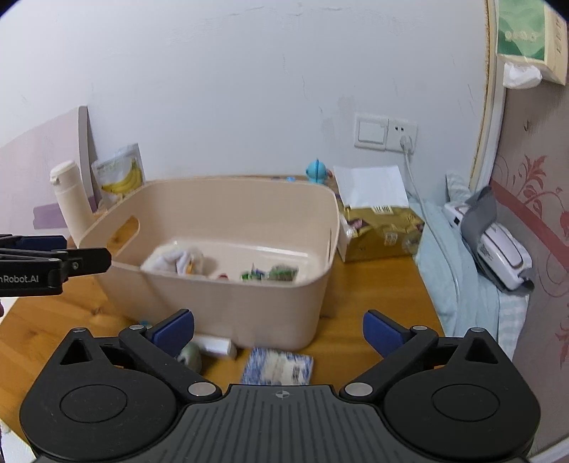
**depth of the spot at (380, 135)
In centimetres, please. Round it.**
61 centimetres.

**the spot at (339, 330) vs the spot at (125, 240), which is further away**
The spot at (125, 240).

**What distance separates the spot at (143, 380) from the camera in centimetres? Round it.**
6 centimetres.

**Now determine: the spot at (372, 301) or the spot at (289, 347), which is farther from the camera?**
The spot at (372, 301).

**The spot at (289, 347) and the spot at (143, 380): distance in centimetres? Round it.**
22 centimetres.

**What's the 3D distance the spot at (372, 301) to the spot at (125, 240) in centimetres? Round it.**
46 centimetres.

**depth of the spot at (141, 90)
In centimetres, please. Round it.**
55 centimetres.

